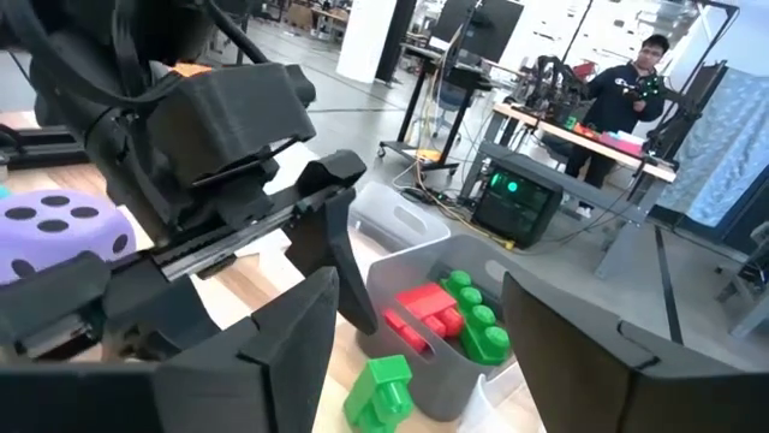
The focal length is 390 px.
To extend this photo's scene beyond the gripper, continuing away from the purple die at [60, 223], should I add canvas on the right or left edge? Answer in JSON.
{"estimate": "right"}
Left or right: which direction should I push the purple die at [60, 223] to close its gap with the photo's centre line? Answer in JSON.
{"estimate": "right"}
